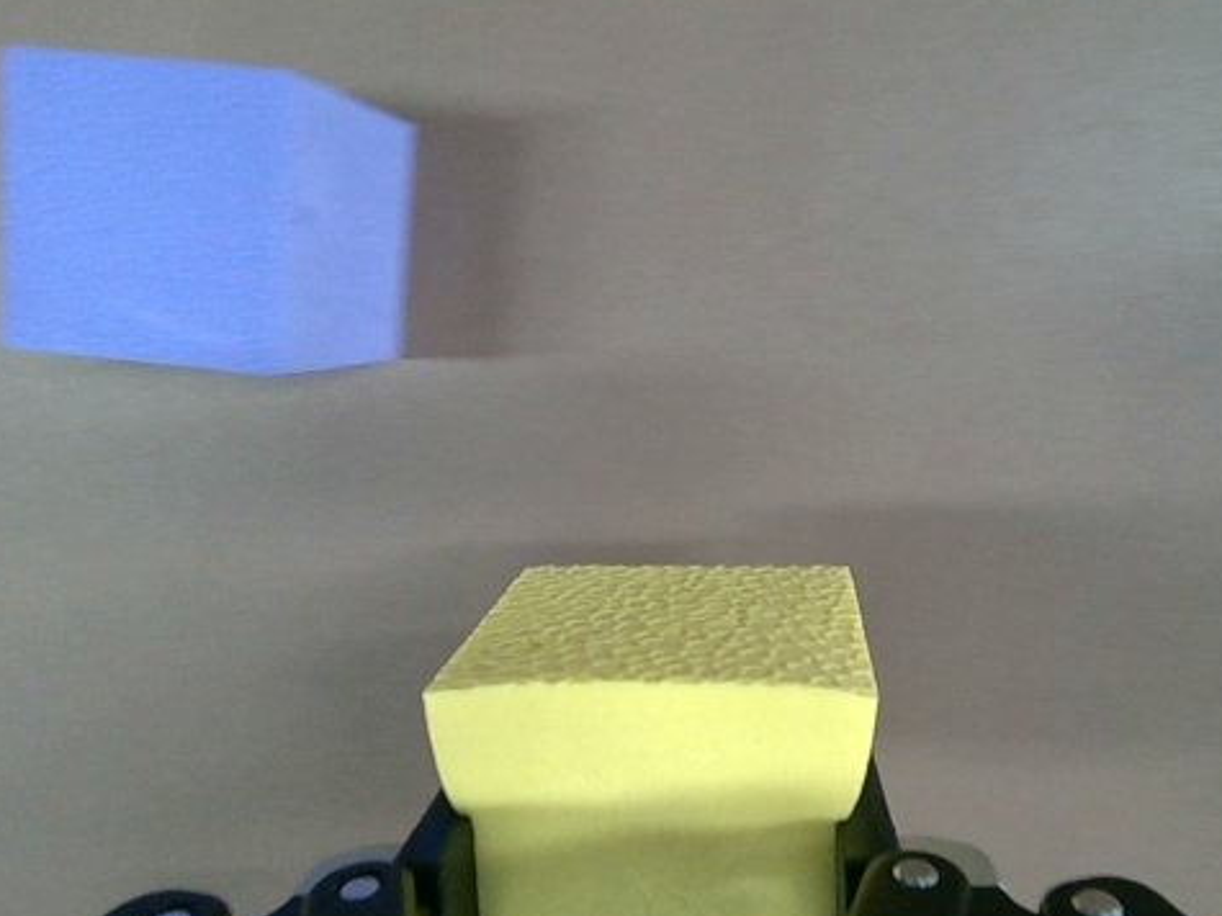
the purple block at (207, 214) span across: 0.058 metres
